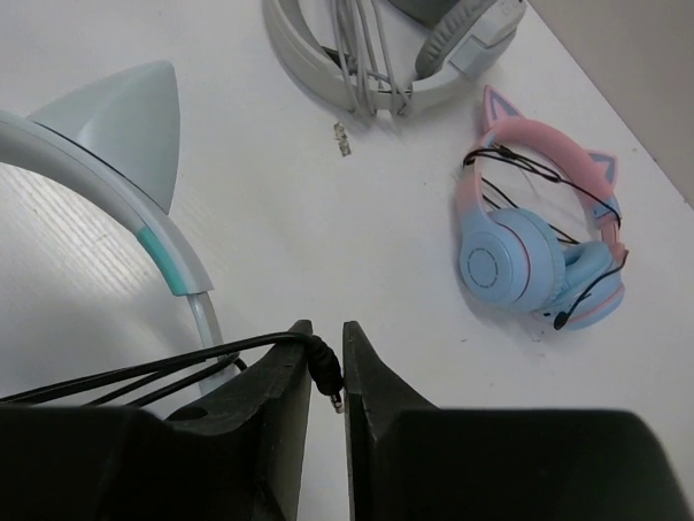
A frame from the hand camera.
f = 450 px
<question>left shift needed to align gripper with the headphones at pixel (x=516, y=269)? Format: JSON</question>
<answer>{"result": false}</answer>
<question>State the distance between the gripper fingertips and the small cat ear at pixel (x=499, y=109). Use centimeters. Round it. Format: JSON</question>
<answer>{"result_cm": 36}</answer>
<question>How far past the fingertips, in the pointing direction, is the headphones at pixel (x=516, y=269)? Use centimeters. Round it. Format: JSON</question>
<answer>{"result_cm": 14}</answer>
